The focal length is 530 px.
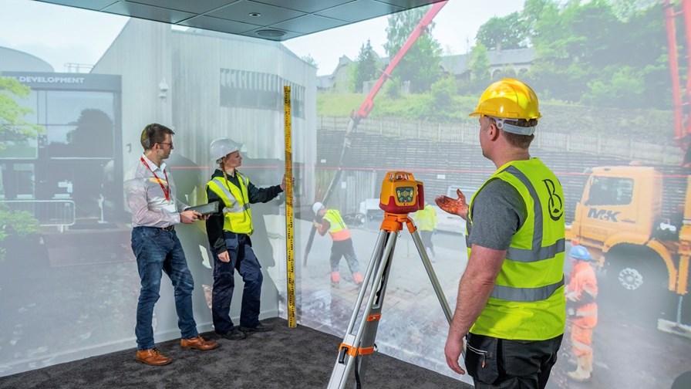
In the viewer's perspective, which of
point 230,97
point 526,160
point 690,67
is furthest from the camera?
point 230,97

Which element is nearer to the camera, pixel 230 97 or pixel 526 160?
pixel 526 160

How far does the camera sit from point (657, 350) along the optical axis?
97.6 inches

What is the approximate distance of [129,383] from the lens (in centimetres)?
321

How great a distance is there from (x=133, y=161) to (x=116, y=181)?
177mm

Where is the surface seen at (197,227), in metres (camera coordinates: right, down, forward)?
(-1.14, 0.25, 4.10)

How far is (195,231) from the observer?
4098 millimetres

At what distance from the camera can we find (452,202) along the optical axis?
2.14 m

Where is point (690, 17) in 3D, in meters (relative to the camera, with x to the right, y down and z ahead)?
(1.48, -0.76, 2.28)

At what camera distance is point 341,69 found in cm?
391

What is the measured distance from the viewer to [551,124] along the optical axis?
2785mm

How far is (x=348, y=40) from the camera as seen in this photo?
384 cm

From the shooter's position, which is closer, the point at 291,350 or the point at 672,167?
the point at 672,167

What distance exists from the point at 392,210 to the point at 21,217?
2499mm

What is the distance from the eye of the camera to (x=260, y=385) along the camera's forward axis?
10.5ft

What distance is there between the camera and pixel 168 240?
3574 mm

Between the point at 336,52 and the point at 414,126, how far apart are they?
3.13 feet

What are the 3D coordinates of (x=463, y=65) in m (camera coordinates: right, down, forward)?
(0.70, -0.76, 3.14)

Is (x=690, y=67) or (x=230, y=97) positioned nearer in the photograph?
(x=690, y=67)

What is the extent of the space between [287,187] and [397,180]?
7.03 ft

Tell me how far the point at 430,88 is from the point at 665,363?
1924mm

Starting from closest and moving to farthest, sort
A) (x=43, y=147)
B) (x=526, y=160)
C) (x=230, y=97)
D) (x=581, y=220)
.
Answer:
(x=526, y=160) → (x=581, y=220) → (x=43, y=147) → (x=230, y=97)

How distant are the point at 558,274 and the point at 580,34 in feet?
5.05
